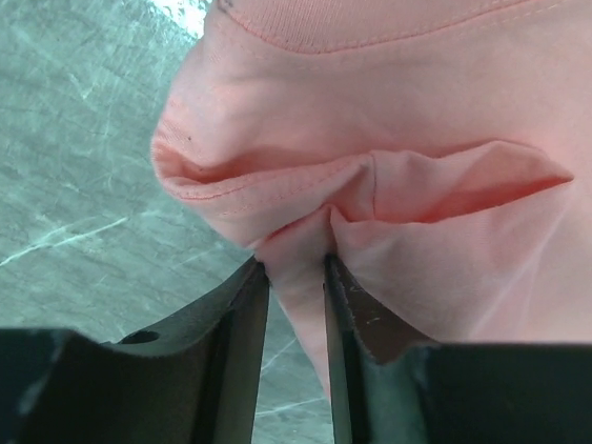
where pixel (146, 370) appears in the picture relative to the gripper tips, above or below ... Below
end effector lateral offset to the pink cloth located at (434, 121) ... Right by 4.1 centimeters
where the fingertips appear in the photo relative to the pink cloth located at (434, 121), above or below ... Below
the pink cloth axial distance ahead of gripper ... 1.7 centimeters
